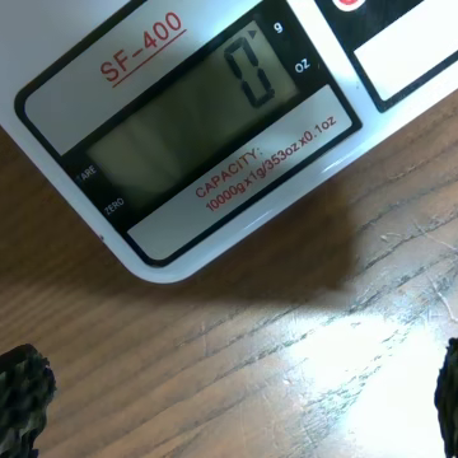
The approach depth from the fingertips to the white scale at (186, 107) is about 0.034 m.
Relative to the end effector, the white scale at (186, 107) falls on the left.
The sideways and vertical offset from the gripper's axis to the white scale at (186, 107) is 0.014 m left and 0.054 m up.
